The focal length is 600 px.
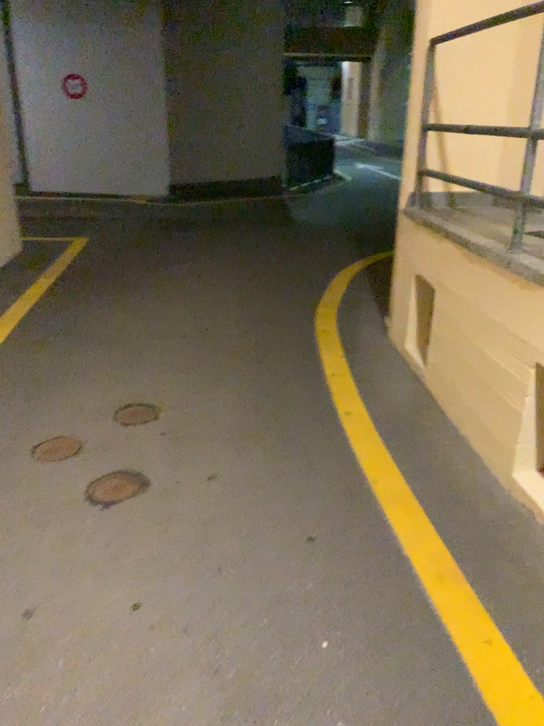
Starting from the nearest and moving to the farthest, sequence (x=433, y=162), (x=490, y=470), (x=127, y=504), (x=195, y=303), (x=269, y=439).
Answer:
(x=127, y=504) → (x=490, y=470) → (x=269, y=439) → (x=433, y=162) → (x=195, y=303)

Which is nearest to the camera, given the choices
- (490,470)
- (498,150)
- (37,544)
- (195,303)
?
(37,544)

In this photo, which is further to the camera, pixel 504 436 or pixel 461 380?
pixel 461 380

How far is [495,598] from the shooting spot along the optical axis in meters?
1.94

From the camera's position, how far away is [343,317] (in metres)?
4.57

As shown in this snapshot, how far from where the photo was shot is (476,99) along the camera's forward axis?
3.66 metres

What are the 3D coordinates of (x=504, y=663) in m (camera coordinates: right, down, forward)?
(0.66, 0.87, 1.71)

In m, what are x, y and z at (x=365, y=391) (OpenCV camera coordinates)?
(0.53, 0.20, 3.40)

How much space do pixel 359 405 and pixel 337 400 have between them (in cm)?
13

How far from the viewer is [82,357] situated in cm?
383

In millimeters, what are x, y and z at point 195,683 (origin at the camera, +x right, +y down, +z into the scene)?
(-206, 896, 1647)

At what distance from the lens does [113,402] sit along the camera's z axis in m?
3.24

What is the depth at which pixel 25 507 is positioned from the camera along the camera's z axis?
2.37 metres

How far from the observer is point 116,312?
466 centimetres

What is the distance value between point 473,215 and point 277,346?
147 cm

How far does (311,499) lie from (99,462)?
0.97m

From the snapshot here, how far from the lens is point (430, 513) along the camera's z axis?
2361mm

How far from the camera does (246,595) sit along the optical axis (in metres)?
1.95

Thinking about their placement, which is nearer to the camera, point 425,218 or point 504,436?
point 504,436

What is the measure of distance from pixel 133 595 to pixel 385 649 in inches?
31.7

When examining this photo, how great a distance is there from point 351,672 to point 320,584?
347 mm

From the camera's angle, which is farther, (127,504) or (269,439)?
(269,439)

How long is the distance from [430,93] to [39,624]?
132 inches
